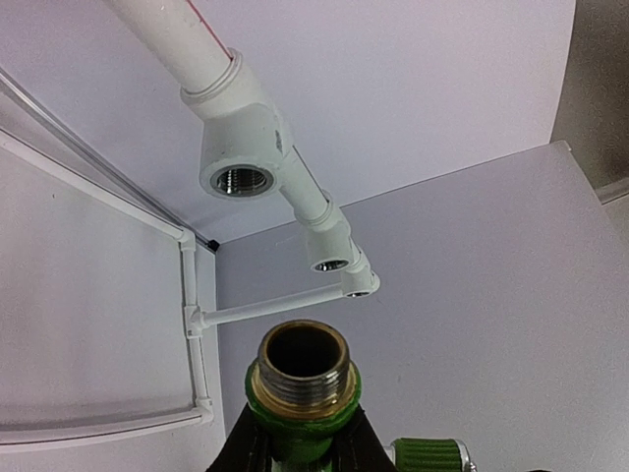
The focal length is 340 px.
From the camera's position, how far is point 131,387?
44.5 centimetres

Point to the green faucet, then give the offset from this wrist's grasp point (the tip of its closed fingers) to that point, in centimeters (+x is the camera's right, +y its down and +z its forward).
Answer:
(296, 427), offset (-0.2, -1.0, -3.1)

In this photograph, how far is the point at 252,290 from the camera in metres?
0.797

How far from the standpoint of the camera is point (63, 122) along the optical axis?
0.457m

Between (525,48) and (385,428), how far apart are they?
0.759 meters

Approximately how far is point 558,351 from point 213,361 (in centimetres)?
72.5

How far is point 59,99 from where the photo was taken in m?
0.424

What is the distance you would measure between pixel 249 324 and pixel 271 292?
92 mm

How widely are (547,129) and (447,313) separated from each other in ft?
1.664

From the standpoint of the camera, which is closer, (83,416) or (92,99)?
(83,416)

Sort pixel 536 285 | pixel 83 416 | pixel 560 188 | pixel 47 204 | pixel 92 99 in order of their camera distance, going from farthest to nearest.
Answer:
pixel 560 188 > pixel 536 285 > pixel 92 99 > pixel 47 204 > pixel 83 416

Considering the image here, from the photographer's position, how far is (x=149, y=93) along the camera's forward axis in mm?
467

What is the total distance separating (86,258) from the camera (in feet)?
1.463

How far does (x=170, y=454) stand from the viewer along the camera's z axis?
458 mm

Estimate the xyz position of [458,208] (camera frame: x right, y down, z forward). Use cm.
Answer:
(34.5, -4.8, 70.5)

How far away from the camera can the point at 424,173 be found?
2.444 ft

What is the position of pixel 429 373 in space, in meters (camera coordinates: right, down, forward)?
(0.242, 0.279, 0.583)

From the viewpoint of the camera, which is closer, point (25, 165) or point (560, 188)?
point (25, 165)
